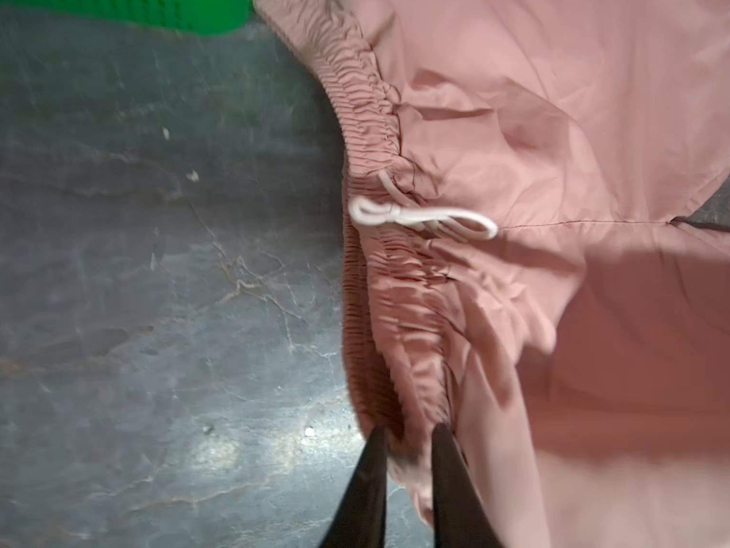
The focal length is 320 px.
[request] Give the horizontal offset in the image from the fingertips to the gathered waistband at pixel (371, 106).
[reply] 0.020 m to the left
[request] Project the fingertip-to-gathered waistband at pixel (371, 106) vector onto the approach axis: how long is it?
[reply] about 0.151 m
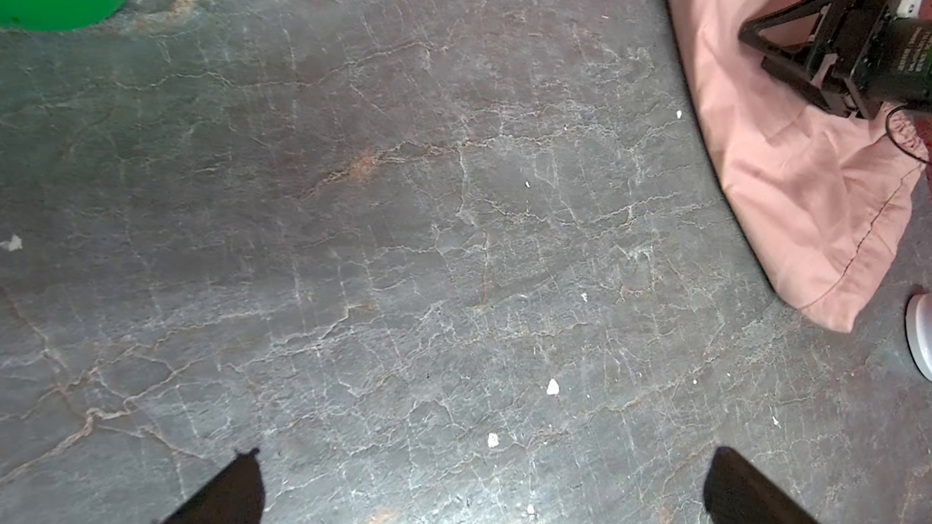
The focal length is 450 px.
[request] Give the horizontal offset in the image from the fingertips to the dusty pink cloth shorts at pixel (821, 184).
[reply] 0.308 m to the right
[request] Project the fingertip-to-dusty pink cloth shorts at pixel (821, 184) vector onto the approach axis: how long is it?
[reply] about 0.311 m
